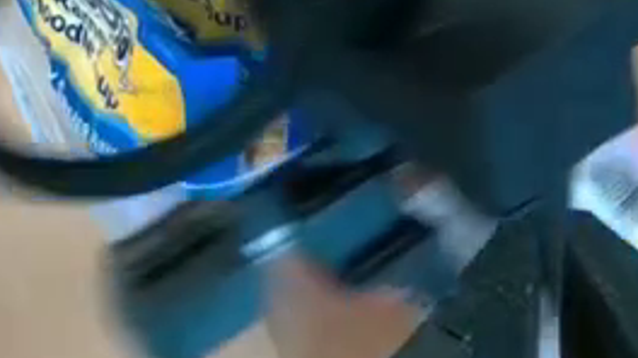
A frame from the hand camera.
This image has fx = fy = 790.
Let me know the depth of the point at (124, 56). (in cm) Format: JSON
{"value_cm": 23.7}
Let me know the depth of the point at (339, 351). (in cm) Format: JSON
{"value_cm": 28.8}
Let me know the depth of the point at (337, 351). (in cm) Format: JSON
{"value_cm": 28.8}
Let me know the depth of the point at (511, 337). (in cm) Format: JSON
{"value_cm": 7.1}
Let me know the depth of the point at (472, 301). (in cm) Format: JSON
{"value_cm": 7.9}
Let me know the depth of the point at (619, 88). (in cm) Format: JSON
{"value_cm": 15.7}
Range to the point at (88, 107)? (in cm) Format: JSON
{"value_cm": 25.7}
